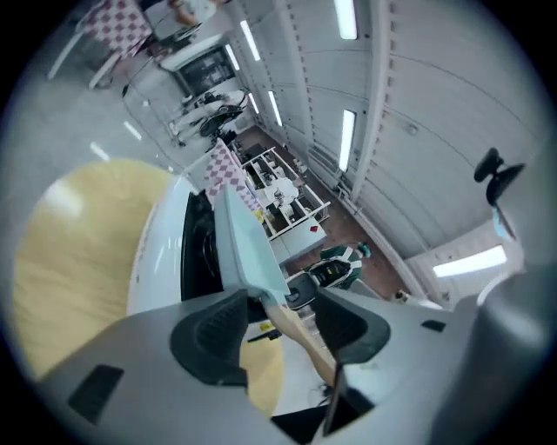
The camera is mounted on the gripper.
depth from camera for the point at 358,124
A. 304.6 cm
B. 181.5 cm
B
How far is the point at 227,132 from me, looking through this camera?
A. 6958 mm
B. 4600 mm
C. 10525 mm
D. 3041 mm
B
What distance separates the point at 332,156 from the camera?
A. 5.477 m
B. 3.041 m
B
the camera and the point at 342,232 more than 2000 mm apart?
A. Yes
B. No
A
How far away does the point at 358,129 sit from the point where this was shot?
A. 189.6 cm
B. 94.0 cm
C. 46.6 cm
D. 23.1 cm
A
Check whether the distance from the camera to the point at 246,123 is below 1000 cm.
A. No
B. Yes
B
